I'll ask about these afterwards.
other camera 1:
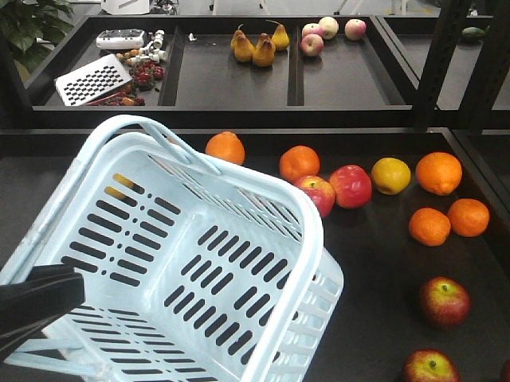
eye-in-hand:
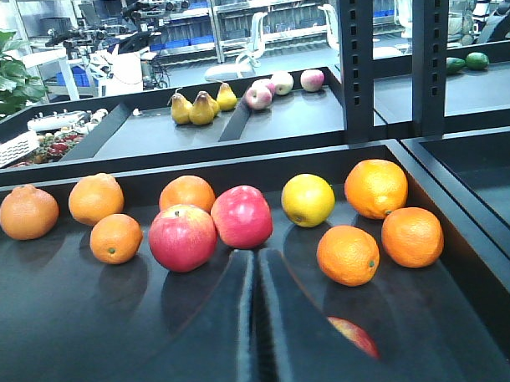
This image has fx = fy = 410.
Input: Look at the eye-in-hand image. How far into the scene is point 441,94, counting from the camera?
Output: The depth is 734 mm.
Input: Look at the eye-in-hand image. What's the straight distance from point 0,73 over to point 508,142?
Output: Around 2389 mm, point to point.
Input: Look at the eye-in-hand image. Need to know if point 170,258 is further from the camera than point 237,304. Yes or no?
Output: Yes.
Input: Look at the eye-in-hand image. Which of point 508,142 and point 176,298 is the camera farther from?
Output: Point 508,142 is more distant.
